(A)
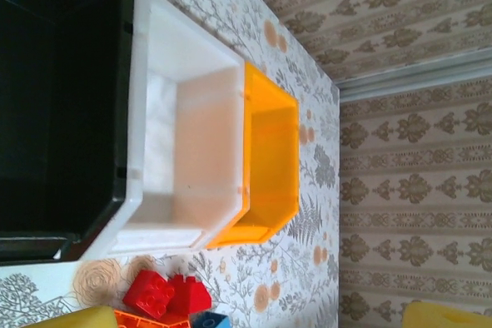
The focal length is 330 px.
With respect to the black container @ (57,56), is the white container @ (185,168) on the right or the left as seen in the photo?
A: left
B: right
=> B: right
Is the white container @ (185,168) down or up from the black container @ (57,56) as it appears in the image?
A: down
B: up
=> A: down
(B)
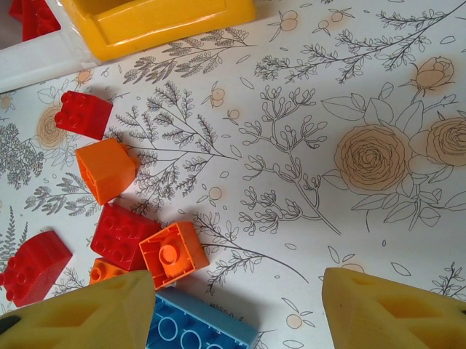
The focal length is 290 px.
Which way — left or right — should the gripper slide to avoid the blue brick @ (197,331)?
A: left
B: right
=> B: right
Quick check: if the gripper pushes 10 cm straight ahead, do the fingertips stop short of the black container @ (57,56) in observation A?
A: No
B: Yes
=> B: Yes
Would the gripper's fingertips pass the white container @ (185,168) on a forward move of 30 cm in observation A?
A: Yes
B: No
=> A: Yes
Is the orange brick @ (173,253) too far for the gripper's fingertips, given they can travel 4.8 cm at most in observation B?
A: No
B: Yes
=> B: Yes
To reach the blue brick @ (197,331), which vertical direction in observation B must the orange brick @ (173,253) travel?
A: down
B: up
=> A: down
